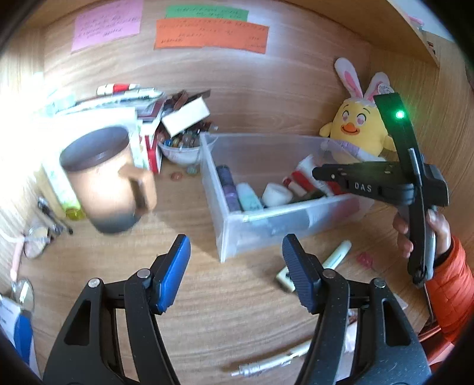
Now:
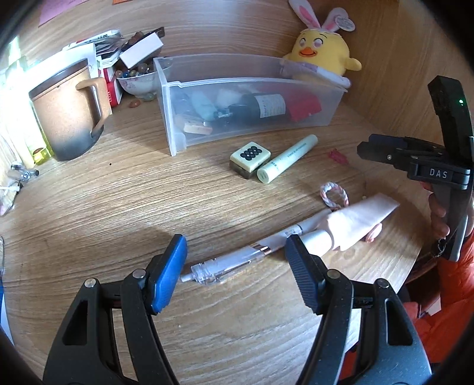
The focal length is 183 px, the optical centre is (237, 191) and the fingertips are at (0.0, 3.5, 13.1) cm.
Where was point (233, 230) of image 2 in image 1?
[272, 338]
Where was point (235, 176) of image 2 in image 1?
[278, 290]
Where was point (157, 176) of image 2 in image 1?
[208, 283]
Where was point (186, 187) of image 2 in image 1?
[235, 299]
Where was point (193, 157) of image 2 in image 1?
[241, 265]
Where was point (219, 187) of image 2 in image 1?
[264, 301]
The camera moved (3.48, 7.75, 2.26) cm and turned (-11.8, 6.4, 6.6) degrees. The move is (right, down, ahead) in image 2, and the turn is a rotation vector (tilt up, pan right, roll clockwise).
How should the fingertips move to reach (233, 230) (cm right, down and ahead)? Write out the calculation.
Same point in image 1: (272, 338)
Lens distortion: too large to triangulate
Estimated depth ≈ 13.6 cm
Right of the camera = (x − centre x) × depth / focal length = (233 − 237) × 13.6 / 183 = -0.3 cm
Down from the camera = (y − centre y) × depth / focal length = (230 − 191) × 13.6 / 183 = 2.9 cm
Offset = (right, down, depth) − fingertips = (-0.3, 2.9, 13.6) − (0.0, 3.5, 13.1) = (-0.3, -0.6, 0.5) cm
Would the fingertips close on that exact spot? maybe
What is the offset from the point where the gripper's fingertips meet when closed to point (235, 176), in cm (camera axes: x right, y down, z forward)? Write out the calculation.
Same point in image 1: (278, 290)
Lens distortion: too large to triangulate
Estimated depth ≈ 17.1 cm
Right of the camera = (x − centre x) × depth / focal length = (235 − 237) × 17.1 / 183 = -0.2 cm
Down from the camera = (y − centre y) × depth / focal length = (176 − 191) × 17.1 / 183 = -1.4 cm
Offset = (right, down, depth) − fingertips = (-0.2, -1.4, 17.1) − (0.0, 3.5, 13.1) = (-0.2, -4.9, 4.0) cm
Would the fingertips close on that exact spot? no
